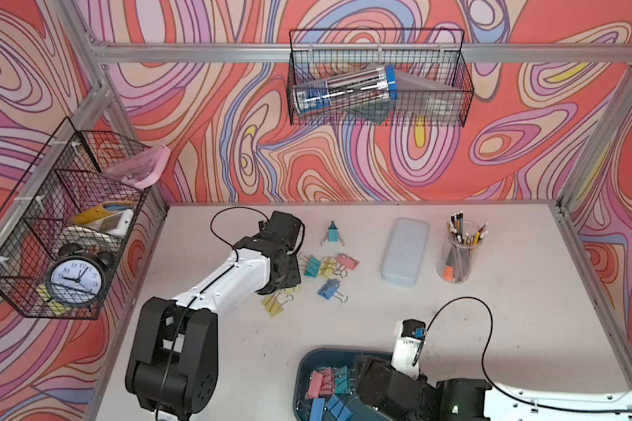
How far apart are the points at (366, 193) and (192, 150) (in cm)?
49.6
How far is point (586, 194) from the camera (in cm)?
117.7
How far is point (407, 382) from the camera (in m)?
0.559
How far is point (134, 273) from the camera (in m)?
1.121
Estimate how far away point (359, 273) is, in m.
1.075
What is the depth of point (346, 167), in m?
1.175
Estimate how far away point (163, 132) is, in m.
1.077
